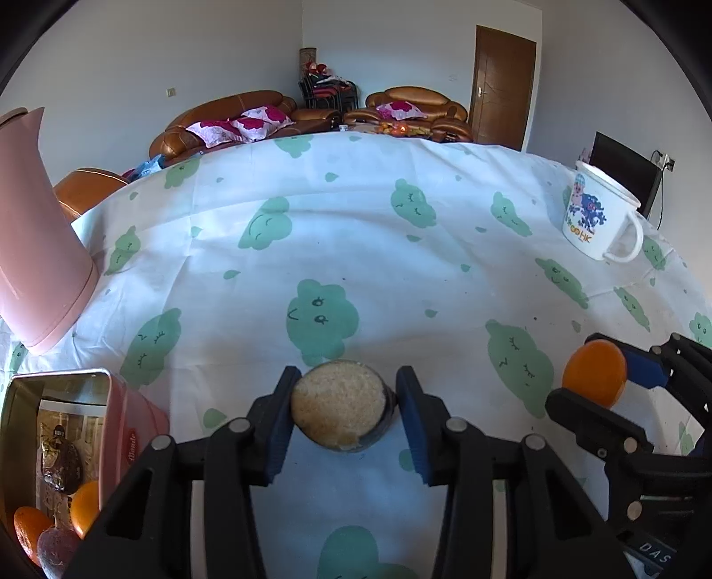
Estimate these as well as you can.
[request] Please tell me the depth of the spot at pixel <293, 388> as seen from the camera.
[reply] 10.3 centimetres.
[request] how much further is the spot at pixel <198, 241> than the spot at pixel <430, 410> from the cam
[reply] 14.4 centimetres.
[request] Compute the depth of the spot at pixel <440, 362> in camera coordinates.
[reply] 14.5 centimetres.
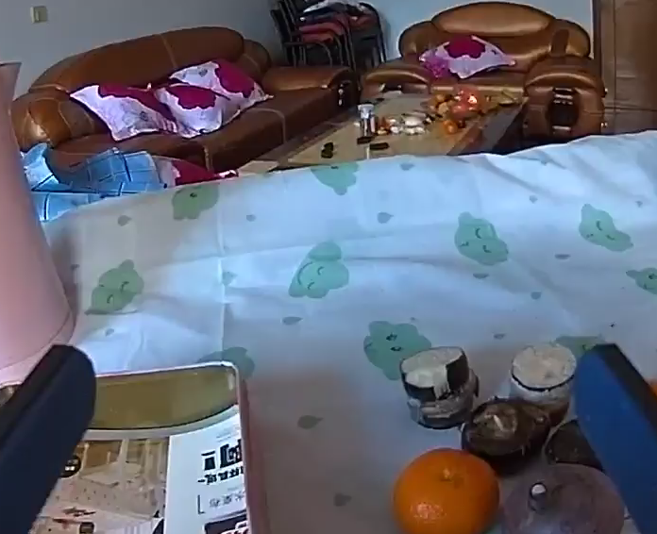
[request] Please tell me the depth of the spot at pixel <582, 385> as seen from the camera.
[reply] 10.7 centimetres.
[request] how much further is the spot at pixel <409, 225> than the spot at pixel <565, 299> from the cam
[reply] 11.2 centimetres.
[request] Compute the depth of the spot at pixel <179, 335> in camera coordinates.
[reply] 41.2 centimetres.
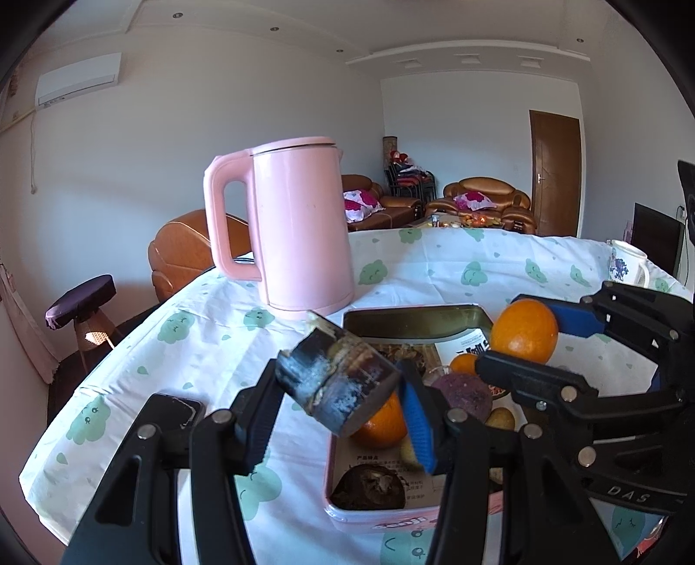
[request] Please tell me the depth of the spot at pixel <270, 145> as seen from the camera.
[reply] 26.0 centimetres.
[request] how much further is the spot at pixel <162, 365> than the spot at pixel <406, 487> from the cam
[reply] 11.0 centimetres.
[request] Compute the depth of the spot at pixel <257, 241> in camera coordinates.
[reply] 32.0 centimetres.
